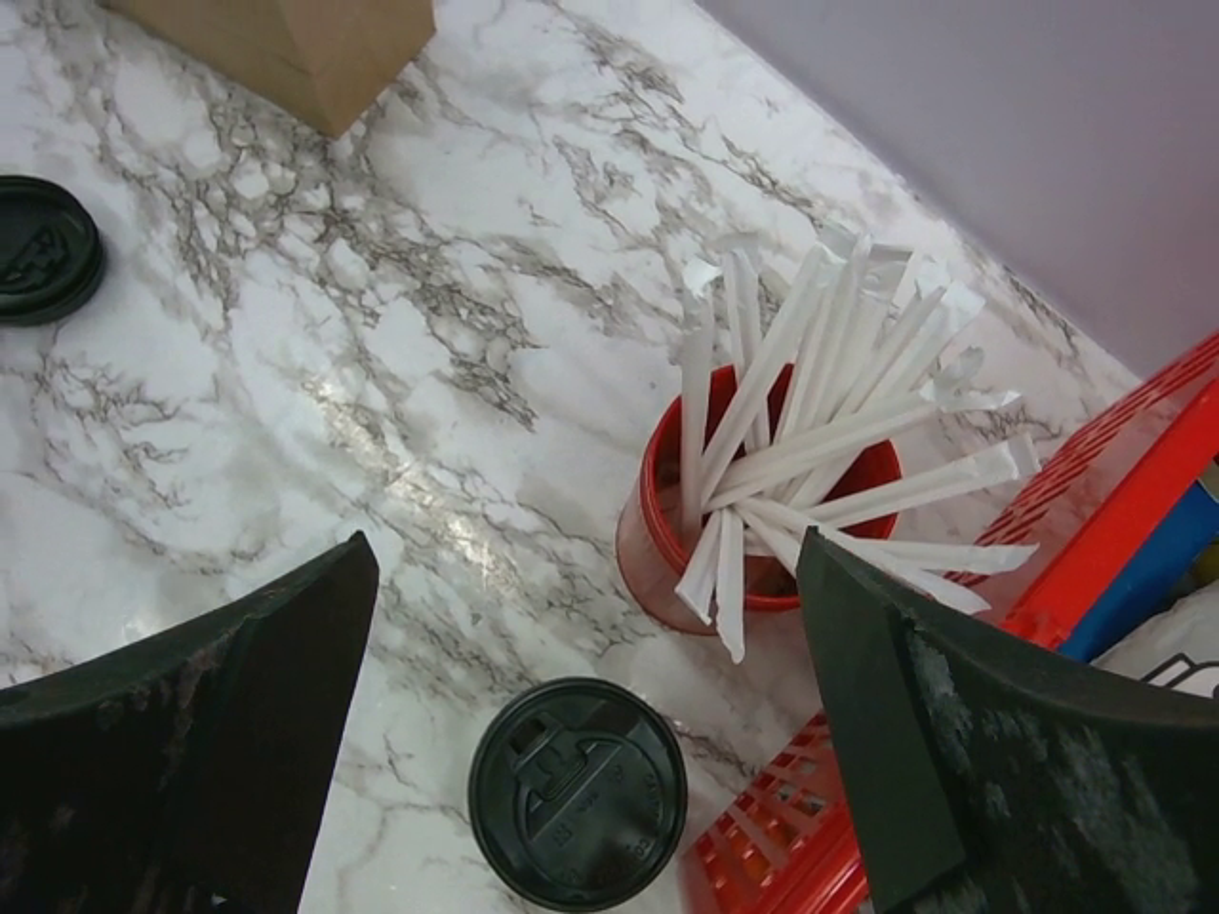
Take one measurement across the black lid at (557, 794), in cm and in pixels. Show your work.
Real span ~ 8.8 cm
Opposite edges: (469, 794), (686, 794)
Span in the image = 686 - 469 = 217 px
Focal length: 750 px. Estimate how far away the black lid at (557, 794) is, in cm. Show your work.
Depth = focal length * real span / span in the image = 750 * 8.8 / 217 = 30.4 cm
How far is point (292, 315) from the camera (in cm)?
47.3
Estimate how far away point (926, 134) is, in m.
0.514
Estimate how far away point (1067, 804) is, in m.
0.062
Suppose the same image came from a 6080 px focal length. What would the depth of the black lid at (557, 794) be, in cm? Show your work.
Depth = focal length * real span / span in the image = 6080 * 8.8 / 217 = 246.6 cm
